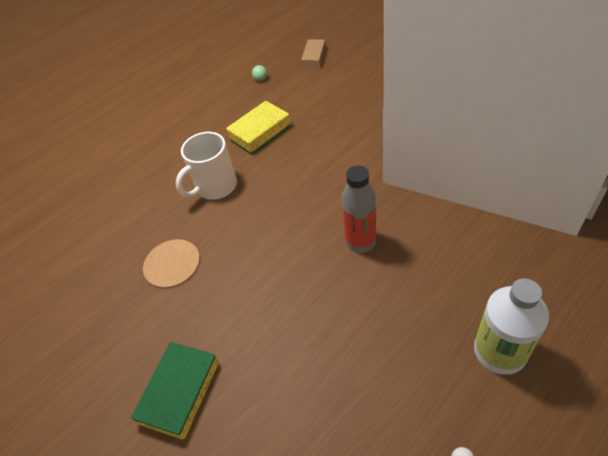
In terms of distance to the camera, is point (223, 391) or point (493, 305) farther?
point (223, 391)

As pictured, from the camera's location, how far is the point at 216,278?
2.520 ft

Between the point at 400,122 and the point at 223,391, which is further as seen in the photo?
the point at 400,122

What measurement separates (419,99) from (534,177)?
0.193m

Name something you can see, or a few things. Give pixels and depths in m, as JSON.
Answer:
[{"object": "box", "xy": [313, 54], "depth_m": 1.073}, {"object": "bottle", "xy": [511, 327], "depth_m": 0.547}, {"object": "ball", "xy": [259, 73], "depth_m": 1.047}, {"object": "sponge", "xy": [258, 127], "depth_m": 0.928}]

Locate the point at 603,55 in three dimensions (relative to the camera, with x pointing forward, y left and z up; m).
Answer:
(0.534, -0.318, 0.183)

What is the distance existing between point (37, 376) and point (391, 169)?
608mm

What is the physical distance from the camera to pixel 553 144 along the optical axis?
25.25 inches

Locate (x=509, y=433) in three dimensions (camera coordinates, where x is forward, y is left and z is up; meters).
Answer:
(0.583, -0.239, -0.239)

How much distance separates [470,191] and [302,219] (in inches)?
10.49

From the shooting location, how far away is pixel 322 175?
87.6 centimetres

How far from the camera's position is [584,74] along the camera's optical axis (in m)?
0.558

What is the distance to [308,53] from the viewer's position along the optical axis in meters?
1.077

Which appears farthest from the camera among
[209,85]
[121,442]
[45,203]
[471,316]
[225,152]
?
[209,85]

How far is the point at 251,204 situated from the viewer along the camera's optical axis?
0.854 m

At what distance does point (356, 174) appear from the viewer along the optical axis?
663 millimetres

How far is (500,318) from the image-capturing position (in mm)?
554

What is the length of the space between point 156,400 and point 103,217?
377mm
